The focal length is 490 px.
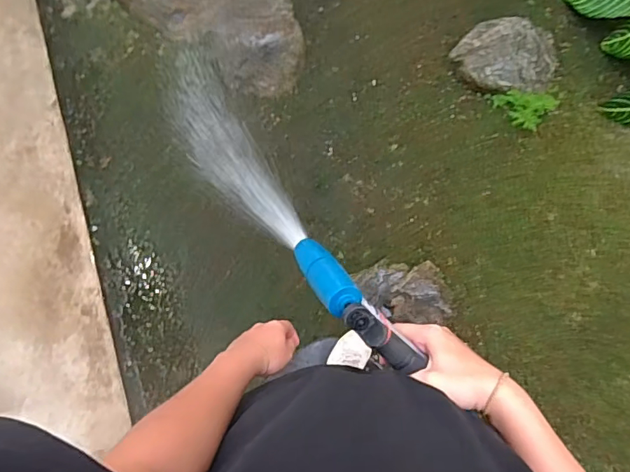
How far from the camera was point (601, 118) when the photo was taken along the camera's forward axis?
1111 mm

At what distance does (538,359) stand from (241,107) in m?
0.941

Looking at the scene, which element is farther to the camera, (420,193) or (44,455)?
(420,193)

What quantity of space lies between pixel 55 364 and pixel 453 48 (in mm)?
1245

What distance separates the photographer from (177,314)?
1.279 m

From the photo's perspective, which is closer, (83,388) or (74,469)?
(74,469)

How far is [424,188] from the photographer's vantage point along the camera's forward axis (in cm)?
121.4

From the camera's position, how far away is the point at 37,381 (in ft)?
4.046

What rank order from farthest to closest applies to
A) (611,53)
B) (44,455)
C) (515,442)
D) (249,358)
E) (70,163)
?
(70,163) → (611,53) → (249,358) → (515,442) → (44,455)

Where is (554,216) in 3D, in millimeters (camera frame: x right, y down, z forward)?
(536, -42, 1070)

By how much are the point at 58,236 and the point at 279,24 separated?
0.759m

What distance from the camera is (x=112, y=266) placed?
4.251ft

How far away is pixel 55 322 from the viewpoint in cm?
126.4

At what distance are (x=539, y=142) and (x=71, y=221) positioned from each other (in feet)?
3.805

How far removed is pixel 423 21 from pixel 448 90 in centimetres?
19.4

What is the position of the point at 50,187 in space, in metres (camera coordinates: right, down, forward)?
(-0.661, -0.115, 1.319)

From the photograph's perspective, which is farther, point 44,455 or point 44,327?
point 44,327

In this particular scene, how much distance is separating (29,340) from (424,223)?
1.012 m

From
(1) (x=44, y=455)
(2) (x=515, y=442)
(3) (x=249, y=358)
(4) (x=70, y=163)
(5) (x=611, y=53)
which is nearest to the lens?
(1) (x=44, y=455)

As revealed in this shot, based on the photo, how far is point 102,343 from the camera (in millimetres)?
1250

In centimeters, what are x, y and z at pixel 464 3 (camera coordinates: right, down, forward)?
(37.6, -57.2, 125.9)

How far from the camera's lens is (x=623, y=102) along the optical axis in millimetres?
1061

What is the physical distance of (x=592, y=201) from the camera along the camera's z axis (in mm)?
1040
